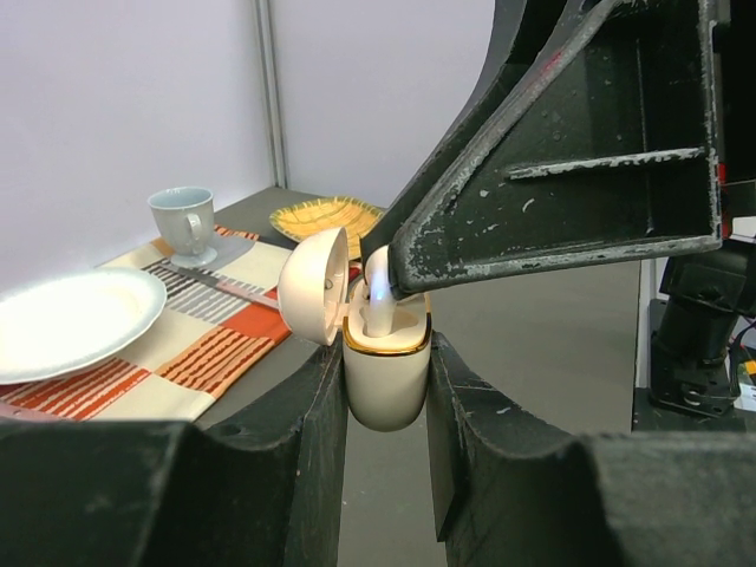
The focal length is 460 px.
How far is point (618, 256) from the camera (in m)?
0.112
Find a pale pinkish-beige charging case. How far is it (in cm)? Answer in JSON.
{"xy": [384, 363], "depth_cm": 10.8}
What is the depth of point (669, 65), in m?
0.112
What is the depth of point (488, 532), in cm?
6.0
